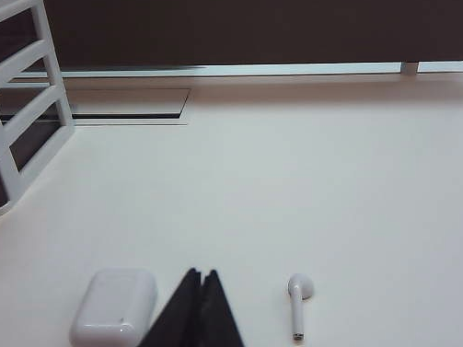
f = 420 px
Q1. Quick check: fingertips to the earphone case located at (112, 307), along the approach axis, how far?
(1) 16.3 cm
(2) 5.4 cm
(3) 9.4 cm
(4) 28.4 cm
A1. (3)

Q2. Quick check: fingertips to the wireless earphone located at (298, 301), along the approach axis, how far?
(1) 16.9 cm
(2) 10.9 cm
A2. (2)

Q3. Determine if the earphone case located at (112, 307) is positioned left of the end effector.
(1) Yes
(2) No
A3. (1)

Q4. Shift the hand to face the wireless earphone located at (298, 301): how much over and up or down?
(1) 4.2 cm to the right, 15.5 cm up
(2) 4.2 cm to the left, 15.5 cm up
(3) 4.2 cm to the right, 15.5 cm down
(4) 4.2 cm to the left, 15.5 cm down
A4. (3)

Q5. End effector frame, image vertical: up or down toward the earphone case located at (112, 307)?
(1) up
(2) down
A5. (2)

